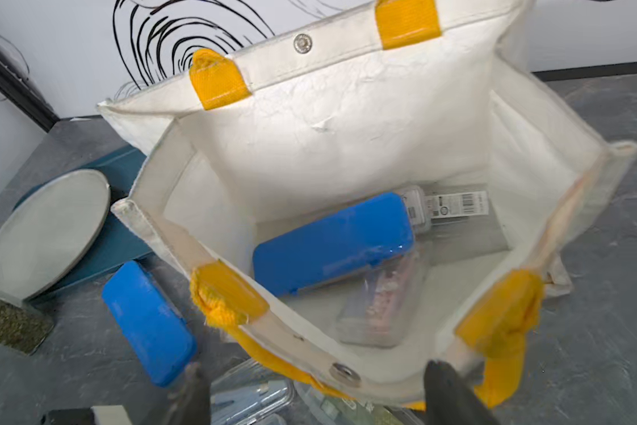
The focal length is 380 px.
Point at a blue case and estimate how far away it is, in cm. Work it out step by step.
Position in the image: (149, 320)
Opposite edges: (124, 336), (173, 307)
Apparent size = √((173 − 124)² + (336 − 307)²) = 57 px
True size ≈ 5.8 cm
Distance = focal length × true size ÷ apparent size = 380 × 5.8 ÷ 57 = 38.7 cm
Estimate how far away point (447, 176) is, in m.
0.374
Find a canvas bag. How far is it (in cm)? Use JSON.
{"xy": [285, 131], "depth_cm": 30.0}
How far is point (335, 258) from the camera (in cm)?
33.1
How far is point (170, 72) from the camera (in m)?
0.662
